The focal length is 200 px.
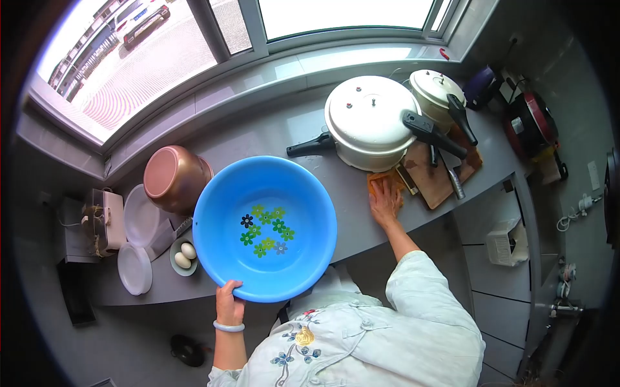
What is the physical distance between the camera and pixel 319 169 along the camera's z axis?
25.33 inches

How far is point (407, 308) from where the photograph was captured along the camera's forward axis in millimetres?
251

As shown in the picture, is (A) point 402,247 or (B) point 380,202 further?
(B) point 380,202

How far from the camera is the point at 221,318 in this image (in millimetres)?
326

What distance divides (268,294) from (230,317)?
0.329 feet

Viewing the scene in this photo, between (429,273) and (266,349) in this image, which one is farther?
(429,273)

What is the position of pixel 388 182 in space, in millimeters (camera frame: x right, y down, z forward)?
(227, -45, 593)

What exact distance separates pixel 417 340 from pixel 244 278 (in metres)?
0.394

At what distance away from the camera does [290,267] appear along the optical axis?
49.3cm

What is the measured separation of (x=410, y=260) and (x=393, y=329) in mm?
233

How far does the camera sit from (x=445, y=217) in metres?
1.175

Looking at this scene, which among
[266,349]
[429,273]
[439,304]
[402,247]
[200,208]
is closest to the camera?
[439,304]

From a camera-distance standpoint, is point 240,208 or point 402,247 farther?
point 240,208

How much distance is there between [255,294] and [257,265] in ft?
0.381

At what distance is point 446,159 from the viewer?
588mm

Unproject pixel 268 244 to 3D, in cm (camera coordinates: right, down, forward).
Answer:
(-12.9, 12.6, 52.1)

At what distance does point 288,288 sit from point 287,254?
126 mm

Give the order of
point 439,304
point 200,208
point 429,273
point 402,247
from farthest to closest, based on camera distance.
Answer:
1. point 402,247
2. point 200,208
3. point 429,273
4. point 439,304

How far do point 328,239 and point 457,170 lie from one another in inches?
21.80

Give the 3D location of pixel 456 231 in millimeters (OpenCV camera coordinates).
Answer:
(1038, 250, 1195)

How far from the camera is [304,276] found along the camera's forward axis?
0.430 m

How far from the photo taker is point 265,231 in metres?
0.528

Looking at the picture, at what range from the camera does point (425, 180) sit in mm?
584
